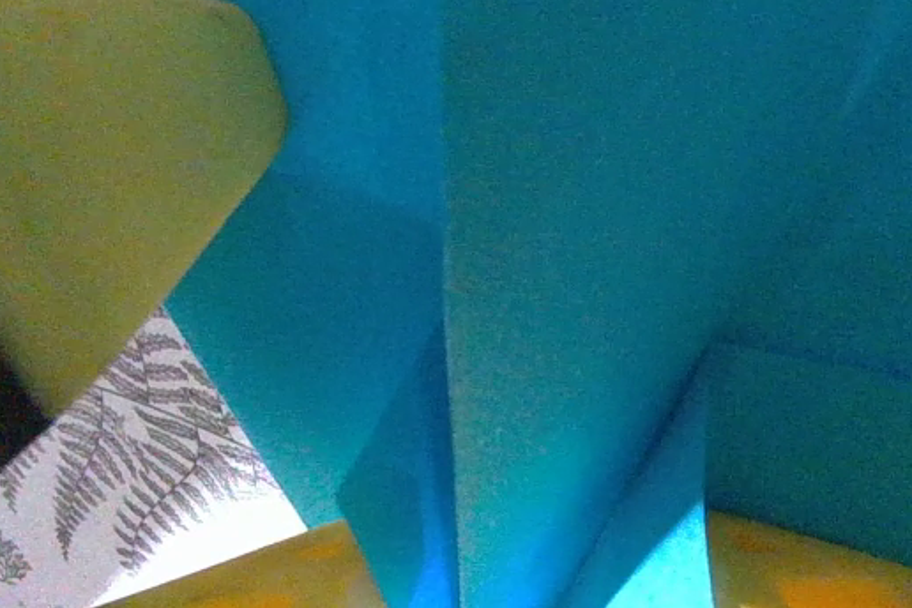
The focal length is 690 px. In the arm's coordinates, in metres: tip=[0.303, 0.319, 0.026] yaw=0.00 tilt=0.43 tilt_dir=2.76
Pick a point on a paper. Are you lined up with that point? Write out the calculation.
Paper: pixel (663, 124)
Spot straight below the gripper: (535, 545)
Gap right in the image ≈ 0.017 m
Gap up in the image ≈ 0.056 m
Image right, in the arm's axes = (cos(yaw), sin(yaw)) = (cos(0.00), sin(0.00)) = (1.000, 0.000)
Image up, in the arm's axes = (-sin(yaw), cos(yaw)) = (0.000, 1.000)
Move = gap right × image right + gap up × image up = 0.017 × (1.000, 0.000) + 0.056 × (0.000, 1.000) = (0.017, 0.056) m
Target = tip + move = (0.303, 0.319) + (0.017, 0.056) = (0.320, 0.375) m
Length of the move = √(0.017² + 0.056²) = 0.059 m
Lined up (within 0.02 m)? 0.059 ≥ 0.02, so no
